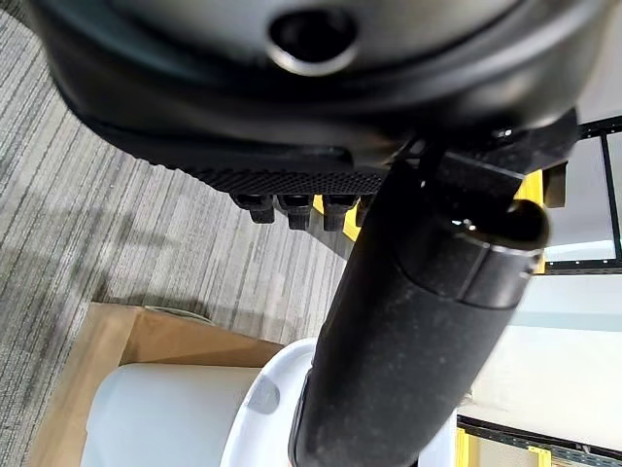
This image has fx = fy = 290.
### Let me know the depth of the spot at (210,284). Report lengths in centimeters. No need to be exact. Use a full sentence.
The estimated depth of the spot at (210,284) from the camera is 62 cm.

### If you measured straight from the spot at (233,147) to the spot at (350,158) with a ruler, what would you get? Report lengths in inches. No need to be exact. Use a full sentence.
The direct distance between the spot at (233,147) and the spot at (350,158) works out to 1 in.

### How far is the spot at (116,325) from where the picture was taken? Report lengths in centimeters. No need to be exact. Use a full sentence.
The spot at (116,325) appears at a camera distance of 37 cm.

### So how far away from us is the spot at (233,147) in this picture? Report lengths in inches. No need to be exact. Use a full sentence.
The spot at (233,147) appears at a camera distance of 2 in.

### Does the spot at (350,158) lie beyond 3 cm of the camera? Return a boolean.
true

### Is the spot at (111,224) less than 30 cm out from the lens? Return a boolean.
false

